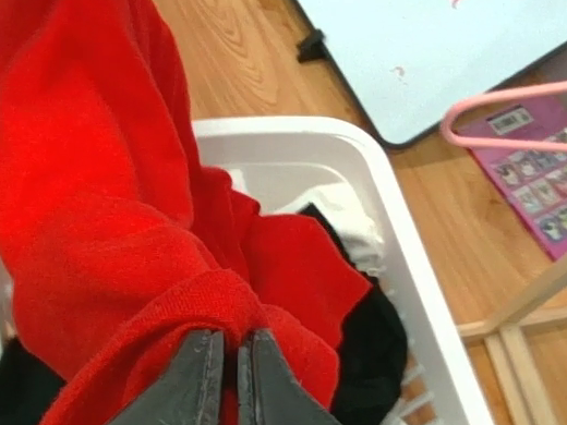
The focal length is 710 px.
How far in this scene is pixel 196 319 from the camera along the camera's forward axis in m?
0.137

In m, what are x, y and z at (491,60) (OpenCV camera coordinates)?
(0.198, -0.145, 0.699)

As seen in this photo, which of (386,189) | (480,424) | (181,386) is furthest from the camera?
(386,189)

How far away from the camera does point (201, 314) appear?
0.137 metres

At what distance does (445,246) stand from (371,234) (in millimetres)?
185

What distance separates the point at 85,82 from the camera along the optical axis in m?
0.283

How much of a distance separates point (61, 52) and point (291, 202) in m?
0.285

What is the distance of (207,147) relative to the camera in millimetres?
542

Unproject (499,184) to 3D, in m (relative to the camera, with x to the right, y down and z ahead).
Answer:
(0.223, -0.028, 0.747)

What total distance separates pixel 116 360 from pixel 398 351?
39.9 cm

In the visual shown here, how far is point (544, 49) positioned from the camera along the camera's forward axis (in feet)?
2.244

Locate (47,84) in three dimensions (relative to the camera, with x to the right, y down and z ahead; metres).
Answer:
(-0.094, -0.051, 0.276)

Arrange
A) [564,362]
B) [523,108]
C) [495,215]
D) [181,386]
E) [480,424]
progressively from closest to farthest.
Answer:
[181,386] → [480,424] → [564,362] → [495,215] → [523,108]

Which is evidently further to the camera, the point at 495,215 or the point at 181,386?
the point at 495,215

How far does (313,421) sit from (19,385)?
33.2cm

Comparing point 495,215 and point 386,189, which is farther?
point 495,215

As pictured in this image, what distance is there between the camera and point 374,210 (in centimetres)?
54.6

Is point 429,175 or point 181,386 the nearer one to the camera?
point 181,386

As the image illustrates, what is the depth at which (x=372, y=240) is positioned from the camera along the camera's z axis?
1.777 ft

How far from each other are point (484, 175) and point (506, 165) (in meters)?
0.028

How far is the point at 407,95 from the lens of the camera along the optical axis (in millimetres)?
721

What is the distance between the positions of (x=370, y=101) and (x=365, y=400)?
35.6 cm

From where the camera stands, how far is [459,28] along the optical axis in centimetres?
71.7
